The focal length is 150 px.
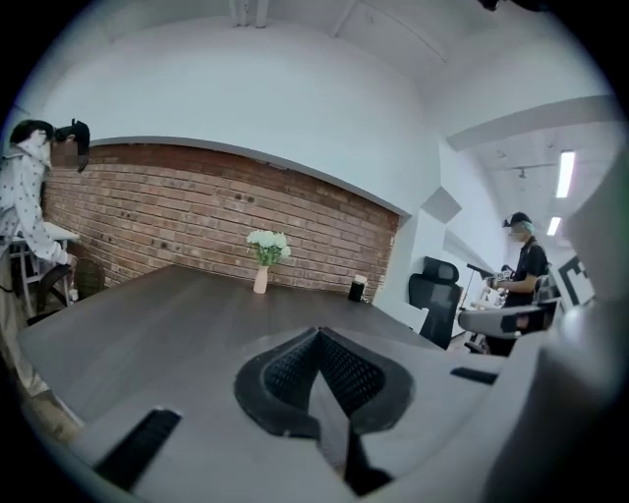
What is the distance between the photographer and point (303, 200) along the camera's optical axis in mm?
853

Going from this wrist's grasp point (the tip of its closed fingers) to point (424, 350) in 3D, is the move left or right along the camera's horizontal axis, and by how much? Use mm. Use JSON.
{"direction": "right", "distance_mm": 383}

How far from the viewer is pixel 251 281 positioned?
779mm

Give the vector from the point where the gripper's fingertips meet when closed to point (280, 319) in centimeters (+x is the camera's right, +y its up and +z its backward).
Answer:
(-13.0, -18.2, -37.0)

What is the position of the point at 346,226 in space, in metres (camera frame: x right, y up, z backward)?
(0.200, 0.167, -0.957)

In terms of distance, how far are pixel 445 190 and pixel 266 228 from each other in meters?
1.188

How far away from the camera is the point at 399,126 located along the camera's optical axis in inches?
33.84

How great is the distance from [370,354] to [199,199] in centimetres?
96.6

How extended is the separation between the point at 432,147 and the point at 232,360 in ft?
5.123

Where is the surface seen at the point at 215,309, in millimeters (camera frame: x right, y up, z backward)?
(-328, -191, -415)

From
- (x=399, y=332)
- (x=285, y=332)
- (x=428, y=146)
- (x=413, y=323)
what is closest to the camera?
(x=285, y=332)

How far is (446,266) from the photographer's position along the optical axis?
90.7 cm

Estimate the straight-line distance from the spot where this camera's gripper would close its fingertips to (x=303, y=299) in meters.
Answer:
0.641

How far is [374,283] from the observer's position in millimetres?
1079

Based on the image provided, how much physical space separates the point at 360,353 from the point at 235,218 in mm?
857

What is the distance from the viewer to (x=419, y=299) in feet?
2.796

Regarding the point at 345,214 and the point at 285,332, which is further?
the point at 345,214

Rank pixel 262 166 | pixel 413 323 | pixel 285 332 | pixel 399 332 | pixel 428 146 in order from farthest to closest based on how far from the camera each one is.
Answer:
pixel 428 146, pixel 262 166, pixel 413 323, pixel 399 332, pixel 285 332

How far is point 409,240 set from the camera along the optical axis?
0.967 m

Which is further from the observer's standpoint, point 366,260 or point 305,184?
point 366,260

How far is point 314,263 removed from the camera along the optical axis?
91.1 centimetres

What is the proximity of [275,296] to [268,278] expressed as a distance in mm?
191

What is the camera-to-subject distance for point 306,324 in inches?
19.30

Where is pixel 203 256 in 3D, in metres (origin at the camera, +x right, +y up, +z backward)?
(-0.620, -0.028, -0.709)

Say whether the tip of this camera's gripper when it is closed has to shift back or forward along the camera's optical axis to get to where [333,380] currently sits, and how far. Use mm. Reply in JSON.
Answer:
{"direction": "back", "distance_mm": 29}

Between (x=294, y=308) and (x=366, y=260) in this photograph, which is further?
(x=366, y=260)

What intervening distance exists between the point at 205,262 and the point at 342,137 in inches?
41.82
